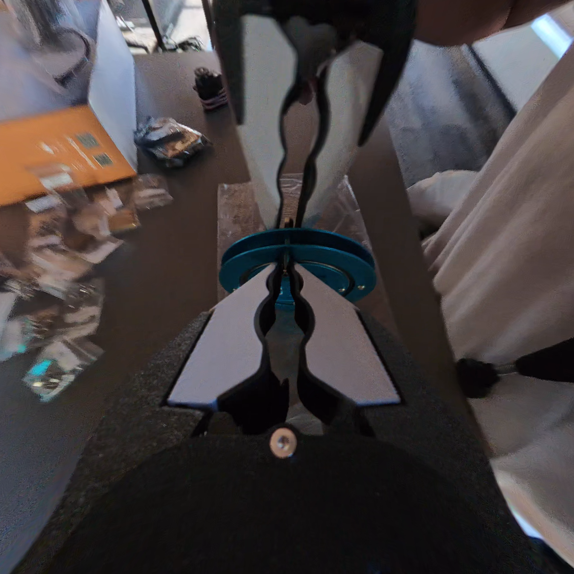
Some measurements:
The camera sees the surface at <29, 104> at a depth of 304 millimeters.
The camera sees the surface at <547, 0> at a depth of 211 millimeters.
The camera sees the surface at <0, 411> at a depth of 211 millimeters.
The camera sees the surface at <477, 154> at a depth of 1429 millimeters.
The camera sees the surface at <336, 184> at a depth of 141 millimeters.
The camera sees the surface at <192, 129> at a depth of 374 millimeters.
